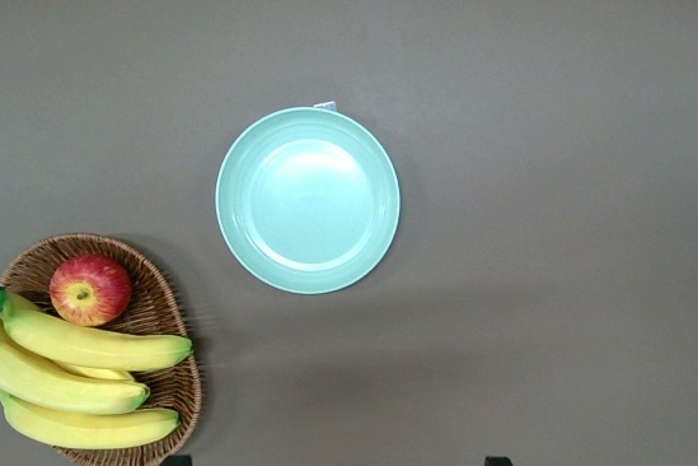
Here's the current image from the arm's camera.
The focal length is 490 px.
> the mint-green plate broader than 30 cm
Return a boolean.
false
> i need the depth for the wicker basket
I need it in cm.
54.2 cm
